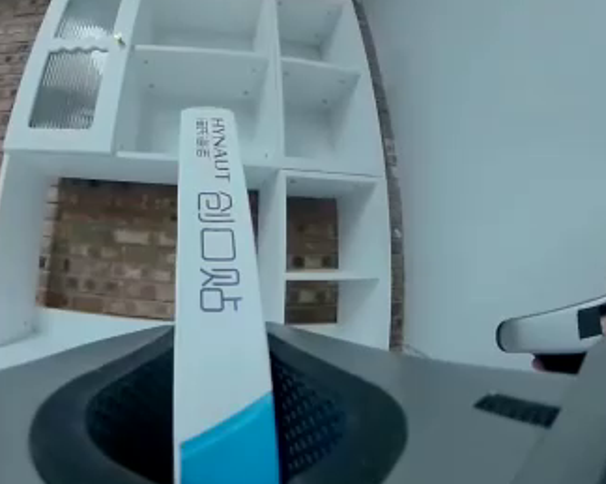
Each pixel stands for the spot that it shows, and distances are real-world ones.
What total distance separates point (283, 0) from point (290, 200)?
27.42 inches

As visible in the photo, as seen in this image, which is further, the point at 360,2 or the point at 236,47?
the point at 360,2

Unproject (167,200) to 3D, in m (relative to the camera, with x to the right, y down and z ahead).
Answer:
(-0.429, -0.126, 0.825)

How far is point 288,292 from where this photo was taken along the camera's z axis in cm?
97.4

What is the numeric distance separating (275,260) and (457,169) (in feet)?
2.251

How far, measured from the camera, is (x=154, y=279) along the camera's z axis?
2.633ft

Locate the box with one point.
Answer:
(221, 313)

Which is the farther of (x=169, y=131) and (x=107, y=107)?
(x=169, y=131)

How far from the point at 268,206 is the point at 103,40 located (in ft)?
2.099

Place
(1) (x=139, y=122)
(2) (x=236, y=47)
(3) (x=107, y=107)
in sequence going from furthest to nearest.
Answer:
(2) (x=236, y=47)
(1) (x=139, y=122)
(3) (x=107, y=107)

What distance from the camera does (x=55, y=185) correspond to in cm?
66.9

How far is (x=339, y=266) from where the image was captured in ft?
3.118

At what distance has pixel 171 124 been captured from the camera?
2.535ft

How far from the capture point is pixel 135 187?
782mm

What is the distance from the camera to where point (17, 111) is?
15.50 inches

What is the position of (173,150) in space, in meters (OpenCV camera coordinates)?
(-0.392, -0.283, 0.774)

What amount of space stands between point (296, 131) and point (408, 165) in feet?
1.595

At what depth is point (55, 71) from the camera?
434mm
